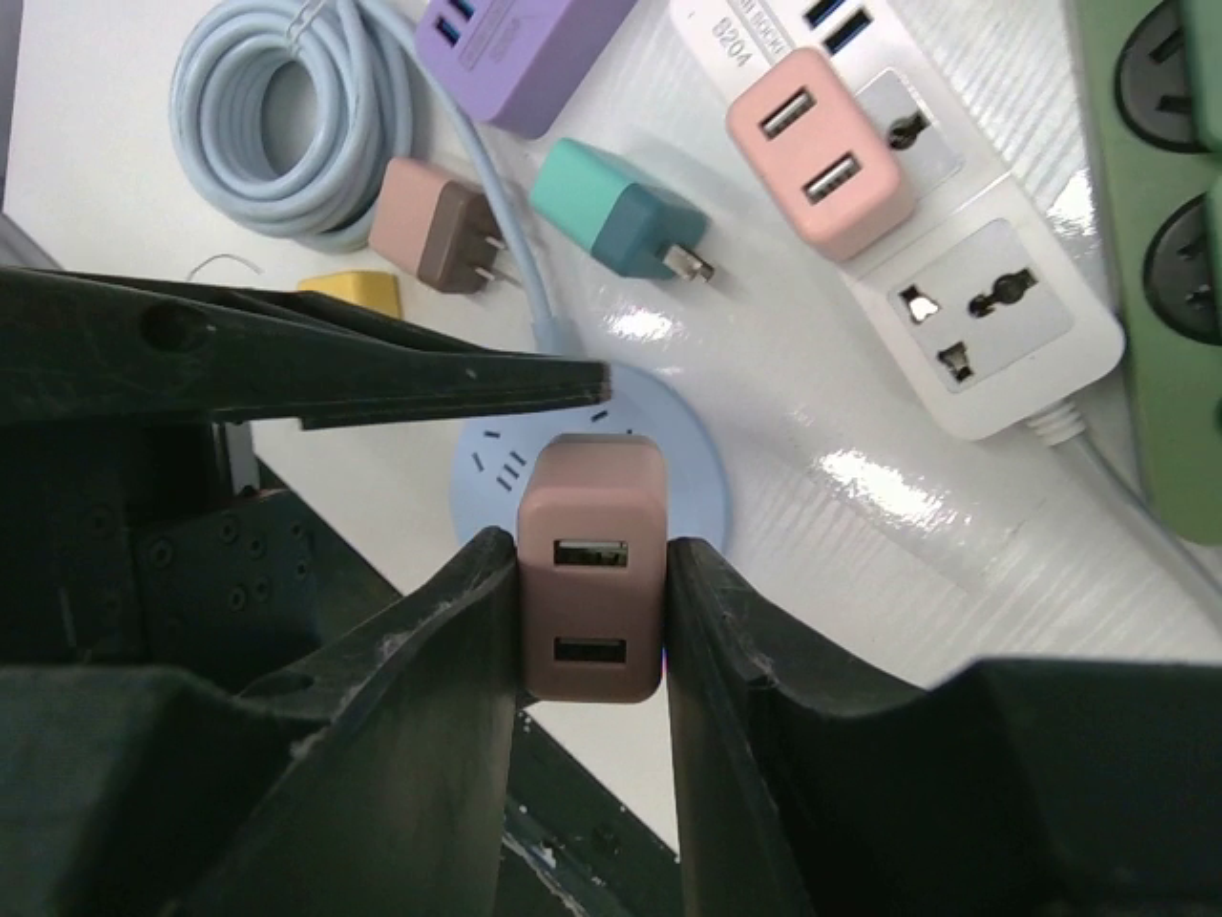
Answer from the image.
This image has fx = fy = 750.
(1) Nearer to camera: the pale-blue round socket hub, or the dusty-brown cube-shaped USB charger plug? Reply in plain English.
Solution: The dusty-brown cube-shaped USB charger plug is nearer the lens.
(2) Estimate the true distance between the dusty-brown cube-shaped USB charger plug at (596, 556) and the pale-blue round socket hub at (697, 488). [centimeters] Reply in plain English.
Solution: About 12.7 cm apart.
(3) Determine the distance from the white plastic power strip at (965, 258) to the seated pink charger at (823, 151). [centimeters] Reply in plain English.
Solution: 5.7 cm or so.
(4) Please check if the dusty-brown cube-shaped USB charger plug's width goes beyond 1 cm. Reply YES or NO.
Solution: YES.
